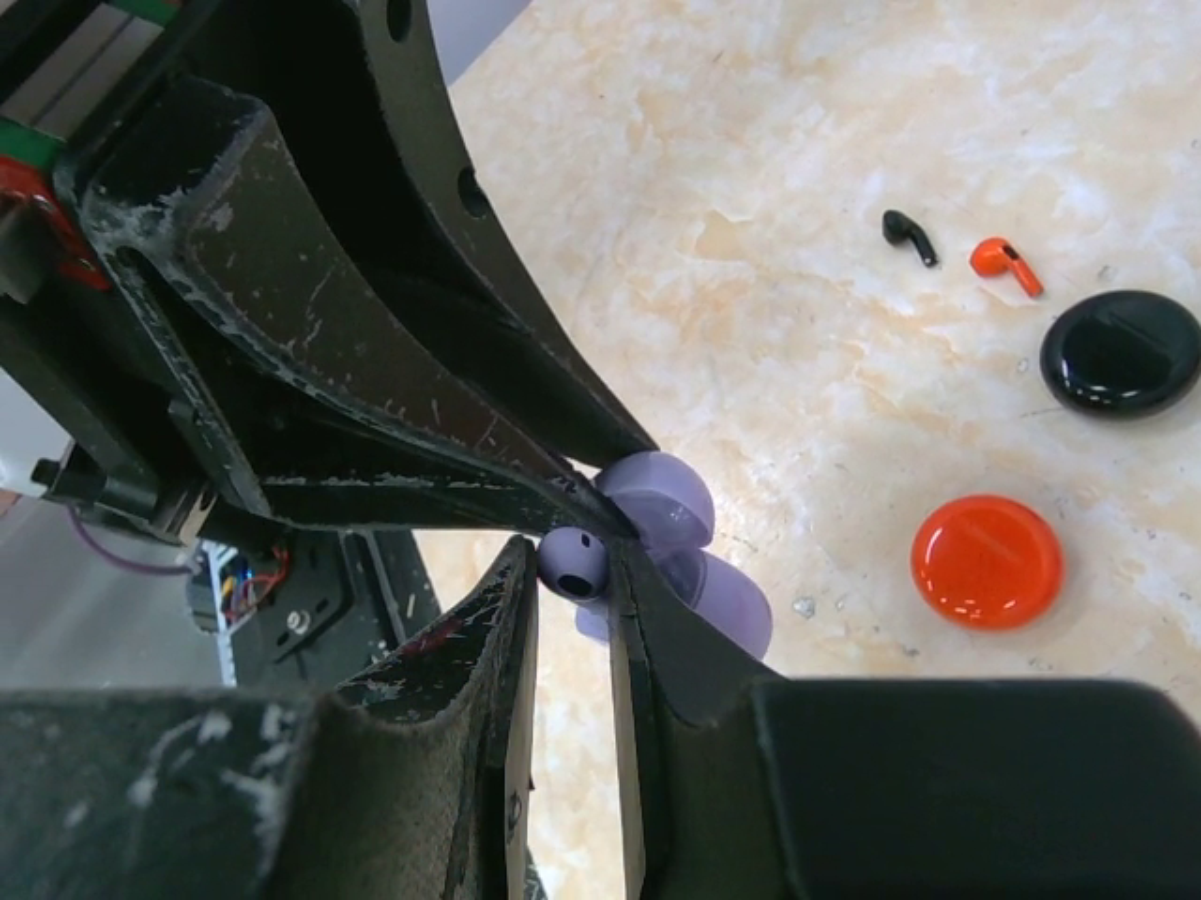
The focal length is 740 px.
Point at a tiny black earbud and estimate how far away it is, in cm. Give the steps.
Position in the image: (897, 229)
Endpoints: (882, 219), (937, 255)
Size in pixels = sqrt((937 - 882)^2 + (255 - 219)^2) = 66 px
True size ≈ 2.9 cm
Distance from the camera = focal length * true size / size in pixels = 740 * 2.9 / 66 = 32.5 cm
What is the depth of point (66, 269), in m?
0.088
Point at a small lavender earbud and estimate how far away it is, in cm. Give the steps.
Position in the image: (573, 557)
Endpoints: (572, 527), (572, 599)
Size in pixels = 599 - 527 = 72 px
True size ≈ 1.3 cm
Distance from the camera = focal length * true size / size in pixels = 740 * 1.3 / 72 = 13.4 cm
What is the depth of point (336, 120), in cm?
10.7
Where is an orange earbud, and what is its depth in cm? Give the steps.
Position in the image: (995, 257)
Endpoints: (975, 250), (1034, 275)
Size in pixels = sqrt((1034 - 975)^2 + (275 - 250)^2) = 64 px
True size ≈ 2.5 cm
Distance from the camera = focal length * true size / size in pixels = 740 * 2.5 / 64 = 28.9 cm
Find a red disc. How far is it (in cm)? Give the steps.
Position in the image: (986, 561)
Endpoints: (987, 495), (987, 629)
Size in pixels = 629 - 495 = 134 px
True size ≈ 4.7 cm
Distance from the camera = focal length * true size / size in pixels = 740 * 4.7 / 134 = 26.0 cm
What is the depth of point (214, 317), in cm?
8.5
